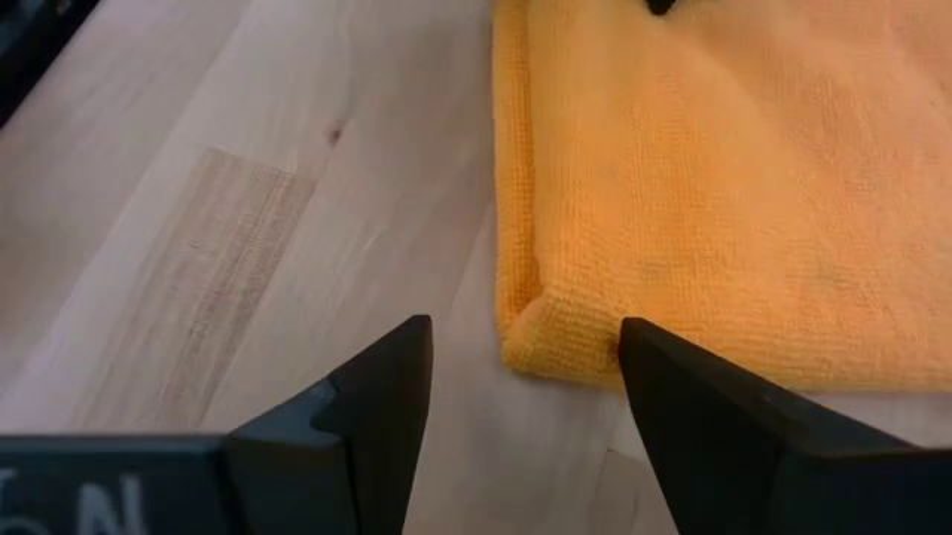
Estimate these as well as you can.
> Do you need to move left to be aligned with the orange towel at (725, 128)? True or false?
false
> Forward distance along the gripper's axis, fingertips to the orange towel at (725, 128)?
Something like 5.0 cm.
